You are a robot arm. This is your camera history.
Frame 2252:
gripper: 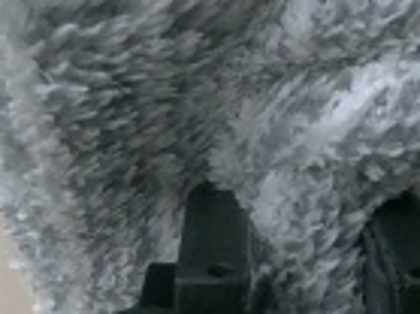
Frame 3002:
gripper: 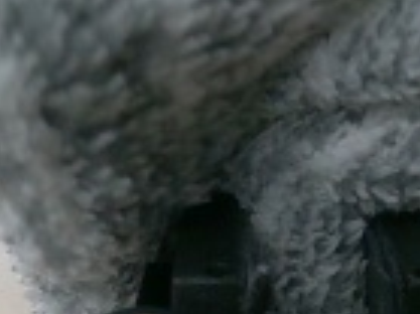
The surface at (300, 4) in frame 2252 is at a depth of 0.074 m.
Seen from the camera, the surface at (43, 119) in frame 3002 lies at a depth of 0.072 m.
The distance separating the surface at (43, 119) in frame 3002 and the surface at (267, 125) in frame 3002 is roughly 0.028 m.
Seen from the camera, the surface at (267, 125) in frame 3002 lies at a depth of 0.084 m.
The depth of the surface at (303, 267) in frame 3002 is 0.084 m.
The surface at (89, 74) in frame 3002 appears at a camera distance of 0.070 m.
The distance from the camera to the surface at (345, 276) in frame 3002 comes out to 0.084 m.
